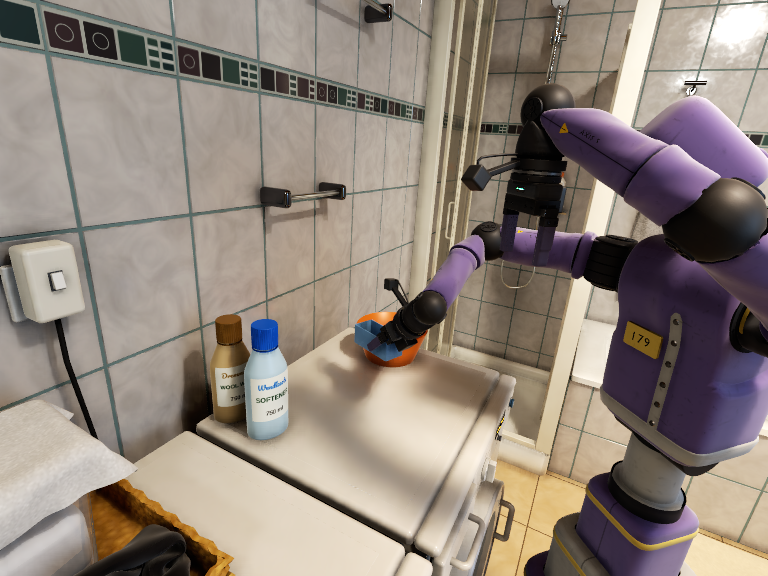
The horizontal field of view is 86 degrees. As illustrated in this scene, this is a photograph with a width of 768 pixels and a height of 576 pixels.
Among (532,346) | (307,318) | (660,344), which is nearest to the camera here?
(660,344)

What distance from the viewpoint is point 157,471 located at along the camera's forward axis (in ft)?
2.344

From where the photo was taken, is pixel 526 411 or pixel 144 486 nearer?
pixel 144 486

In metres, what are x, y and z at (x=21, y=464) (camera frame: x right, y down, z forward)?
(-0.400, 0.195, 0.450)

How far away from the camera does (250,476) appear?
2.354 ft

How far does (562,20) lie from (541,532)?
2.336m

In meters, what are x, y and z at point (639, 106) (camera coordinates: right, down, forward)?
(1.234, -0.877, 1.973)

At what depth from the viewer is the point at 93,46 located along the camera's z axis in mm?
616

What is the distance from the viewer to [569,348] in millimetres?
1647

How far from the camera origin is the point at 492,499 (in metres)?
0.913

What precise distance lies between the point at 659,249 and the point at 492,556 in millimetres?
1343

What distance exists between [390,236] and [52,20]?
1.192 m

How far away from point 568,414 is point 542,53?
1789 mm

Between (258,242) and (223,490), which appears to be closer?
(223,490)

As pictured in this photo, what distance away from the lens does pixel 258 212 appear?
983mm

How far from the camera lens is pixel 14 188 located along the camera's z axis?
0.569 metres

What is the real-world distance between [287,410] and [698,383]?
697 mm

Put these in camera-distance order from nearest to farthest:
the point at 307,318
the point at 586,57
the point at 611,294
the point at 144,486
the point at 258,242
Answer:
the point at 144,486 → the point at 258,242 → the point at 307,318 → the point at 586,57 → the point at 611,294

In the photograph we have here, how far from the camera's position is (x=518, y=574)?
56.09 inches

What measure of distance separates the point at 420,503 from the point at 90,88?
0.842m

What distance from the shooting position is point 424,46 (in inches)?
61.25

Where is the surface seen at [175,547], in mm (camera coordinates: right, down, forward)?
(-277, 345, 543)

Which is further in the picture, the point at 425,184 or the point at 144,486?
the point at 425,184
